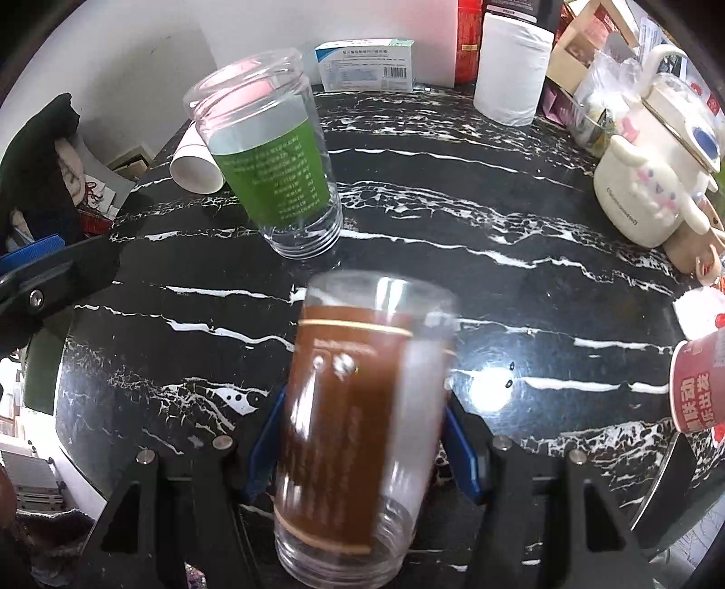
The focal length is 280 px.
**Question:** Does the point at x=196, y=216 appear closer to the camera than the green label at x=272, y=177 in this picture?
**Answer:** No.

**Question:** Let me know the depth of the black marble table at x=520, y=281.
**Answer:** Approximately 16.6cm.

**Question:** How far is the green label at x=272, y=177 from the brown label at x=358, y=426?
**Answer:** Approximately 11.5cm.

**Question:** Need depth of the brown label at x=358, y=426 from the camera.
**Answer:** Approximately 7.5cm.

